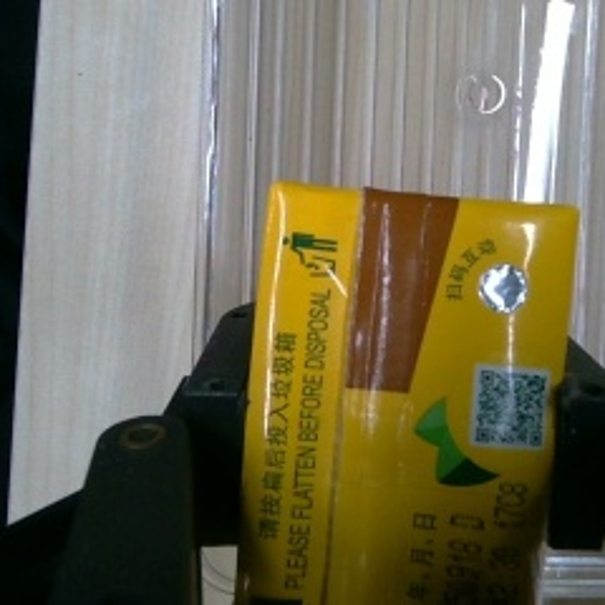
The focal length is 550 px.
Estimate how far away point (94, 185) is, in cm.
17.8
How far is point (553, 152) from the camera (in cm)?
18.8
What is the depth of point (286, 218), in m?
0.072
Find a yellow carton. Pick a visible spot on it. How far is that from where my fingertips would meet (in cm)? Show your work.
Where the fingertips would meet: at (370, 334), depth ≈ 11.2 cm
Yellow carton: at (414, 288), depth ≈ 7.1 cm
Forward = object depth − fingertip depth = 7.1 − 11.2 = -4.1 cm
Right of the fingertips ≈ 0.2 cm
Down from the fingertips ≈ -0.8 cm
Distance = √(forward² + right² + down²) = √((-4.1)² + 0.2² + (-0.8)²) = 4.2 cm
